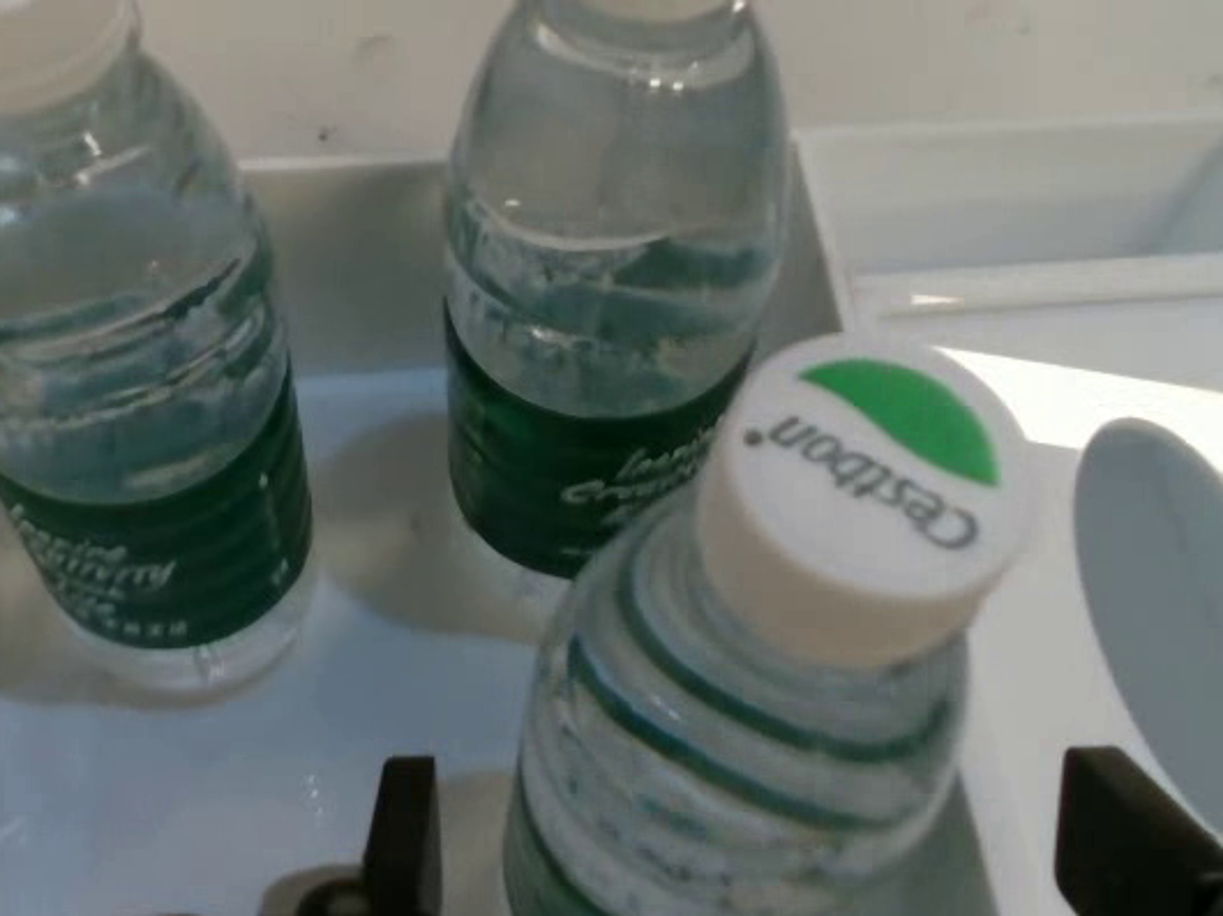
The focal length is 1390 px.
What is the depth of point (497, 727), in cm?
32.5
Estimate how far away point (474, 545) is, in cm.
31.4
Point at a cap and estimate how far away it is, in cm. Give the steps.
Pixel: (866, 490)
Edge pixels: (766, 640), (952, 361)
Apparent span = √((952 − 766)² + (640 − 361)²) = 335 px
Actual span ≈ 3.4 cm
Distance from the camera = focal length × actual span / apparent span = 1390 × 3.4 / 335 = 14.1 cm
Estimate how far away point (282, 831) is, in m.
0.31
